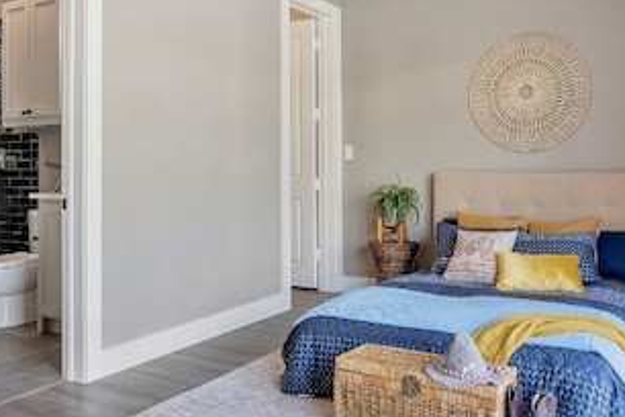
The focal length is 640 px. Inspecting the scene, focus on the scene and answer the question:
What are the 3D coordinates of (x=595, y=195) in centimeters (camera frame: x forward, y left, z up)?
(432, -195, 10)

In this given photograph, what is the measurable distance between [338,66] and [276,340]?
2.46 meters

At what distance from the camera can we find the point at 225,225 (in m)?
4.28

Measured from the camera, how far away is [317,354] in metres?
3.04

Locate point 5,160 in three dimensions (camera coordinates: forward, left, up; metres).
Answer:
(5.42, 2.51, 0.41)

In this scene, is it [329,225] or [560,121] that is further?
[329,225]

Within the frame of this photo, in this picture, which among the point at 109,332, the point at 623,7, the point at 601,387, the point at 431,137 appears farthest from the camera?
the point at 431,137

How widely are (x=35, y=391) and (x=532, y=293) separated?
2.59 metres

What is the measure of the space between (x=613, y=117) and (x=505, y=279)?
5.22ft

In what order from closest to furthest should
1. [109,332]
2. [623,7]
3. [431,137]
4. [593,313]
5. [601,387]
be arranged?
[601,387] → [593,313] → [109,332] → [623,7] → [431,137]

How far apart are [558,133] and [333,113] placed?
1.85 metres

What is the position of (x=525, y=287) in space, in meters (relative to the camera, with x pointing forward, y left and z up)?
(3.63, -1.22, -0.44)

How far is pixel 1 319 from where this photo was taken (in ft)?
15.0

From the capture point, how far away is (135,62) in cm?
358

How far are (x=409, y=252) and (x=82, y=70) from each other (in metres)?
2.73

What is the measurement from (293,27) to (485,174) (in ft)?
7.08

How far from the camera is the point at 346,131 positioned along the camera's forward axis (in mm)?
5484

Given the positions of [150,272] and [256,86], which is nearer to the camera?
[150,272]

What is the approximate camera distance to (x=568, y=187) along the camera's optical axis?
14.5ft

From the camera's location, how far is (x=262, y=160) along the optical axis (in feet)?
15.2

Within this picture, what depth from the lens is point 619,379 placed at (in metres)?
2.45

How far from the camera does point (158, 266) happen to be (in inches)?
148

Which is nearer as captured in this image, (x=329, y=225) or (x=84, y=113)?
(x=84, y=113)
